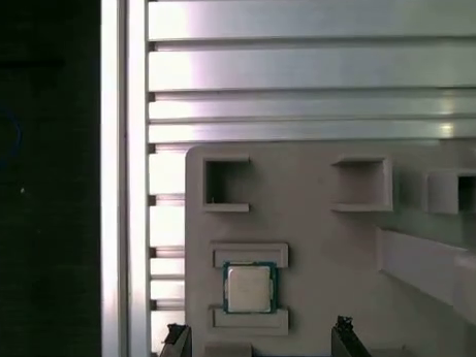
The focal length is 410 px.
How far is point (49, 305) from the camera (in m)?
1.159
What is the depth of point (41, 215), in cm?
117.4
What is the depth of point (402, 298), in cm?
30.0
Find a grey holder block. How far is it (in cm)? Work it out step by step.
Position in the image: (223, 251)
Opposite edges: (212, 255), (288, 255)
Span in the image = 288 - 212 = 76 px
True span ≈ 5.5 cm
Depth = focal length * true span / span in the image = 410 * 5.5 / 76 = 29.7 cm
